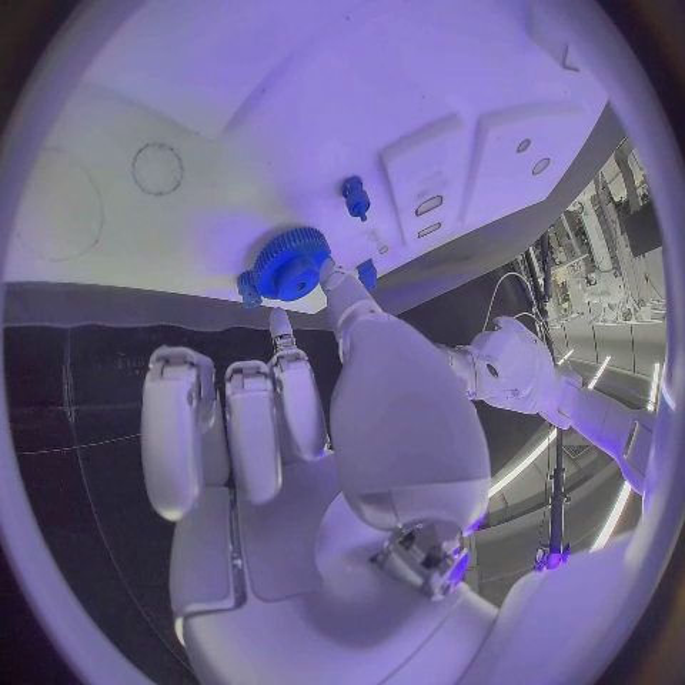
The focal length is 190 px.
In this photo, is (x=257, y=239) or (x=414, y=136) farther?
(x=257, y=239)

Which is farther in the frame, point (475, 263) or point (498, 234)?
point (475, 263)

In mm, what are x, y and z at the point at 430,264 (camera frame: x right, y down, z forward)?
(150, -100, 280)

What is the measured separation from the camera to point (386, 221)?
14.8cm

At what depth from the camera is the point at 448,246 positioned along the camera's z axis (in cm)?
22.8

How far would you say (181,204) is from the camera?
0.067 metres

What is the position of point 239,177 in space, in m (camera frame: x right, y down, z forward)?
(-0.047, -0.063, 0.072)

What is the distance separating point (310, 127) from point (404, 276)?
0.866 feet

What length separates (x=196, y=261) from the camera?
4.22 inches

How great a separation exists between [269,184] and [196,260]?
0.068 meters

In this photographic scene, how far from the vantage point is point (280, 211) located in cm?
10.4

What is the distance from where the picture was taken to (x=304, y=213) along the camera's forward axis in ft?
0.370

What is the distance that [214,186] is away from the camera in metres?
0.070

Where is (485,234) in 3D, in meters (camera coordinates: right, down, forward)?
(0.219, -0.127, 0.216)

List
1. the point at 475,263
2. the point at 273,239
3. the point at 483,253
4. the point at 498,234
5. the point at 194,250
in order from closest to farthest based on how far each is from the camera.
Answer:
the point at 194,250, the point at 273,239, the point at 498,234, the point at 483,253, the point at 475,263

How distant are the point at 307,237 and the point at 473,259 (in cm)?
35.7

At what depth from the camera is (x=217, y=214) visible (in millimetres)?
85

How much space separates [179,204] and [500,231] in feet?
1.232

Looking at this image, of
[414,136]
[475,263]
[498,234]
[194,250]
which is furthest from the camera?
[475,263]

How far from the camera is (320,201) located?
0.108m

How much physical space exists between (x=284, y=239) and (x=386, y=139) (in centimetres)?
8.0

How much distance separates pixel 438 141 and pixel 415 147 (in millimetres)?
15

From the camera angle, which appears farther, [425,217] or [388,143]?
[425,217]
